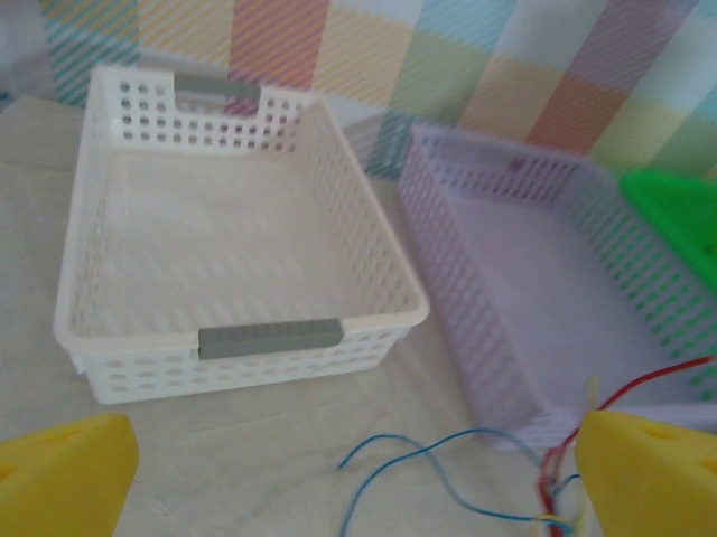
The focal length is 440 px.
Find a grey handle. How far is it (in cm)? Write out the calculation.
Pixel: (222, 341)
Edge pixels: (199, 344), (342, 330)
Span in the image = sqrt((342 - 199)^2 + (344 - 330)^2) = 144 px
True span ≈ 7.7 cm
Distance from the camera = focal length * true span / span in the image = 440 * 7.7 / 144 = 23.5 cm
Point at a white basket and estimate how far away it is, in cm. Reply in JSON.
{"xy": [213, 220], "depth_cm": 39.9}
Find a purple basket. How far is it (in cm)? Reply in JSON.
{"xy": [556, 290], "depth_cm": 47.0}
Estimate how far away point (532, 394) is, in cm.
26.6
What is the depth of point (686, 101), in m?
0.503
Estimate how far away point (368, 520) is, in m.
0.264
